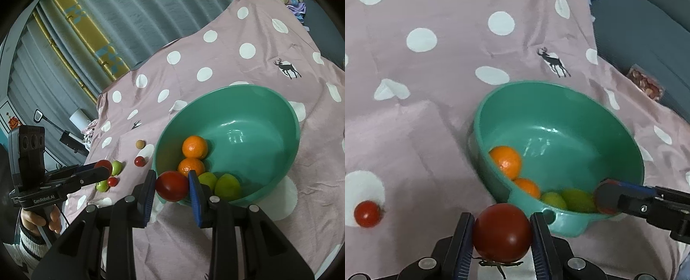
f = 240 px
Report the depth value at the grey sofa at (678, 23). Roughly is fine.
647mm
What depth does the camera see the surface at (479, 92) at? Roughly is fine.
398mm
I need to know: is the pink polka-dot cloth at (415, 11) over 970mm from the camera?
Nope
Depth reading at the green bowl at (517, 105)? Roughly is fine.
320mm
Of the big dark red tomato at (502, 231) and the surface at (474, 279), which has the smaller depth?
The big dark red tomato at (502, 231)
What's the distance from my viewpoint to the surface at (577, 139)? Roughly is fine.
354mm
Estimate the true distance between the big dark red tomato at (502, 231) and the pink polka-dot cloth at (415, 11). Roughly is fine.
534mm
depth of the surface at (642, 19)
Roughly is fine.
668mm
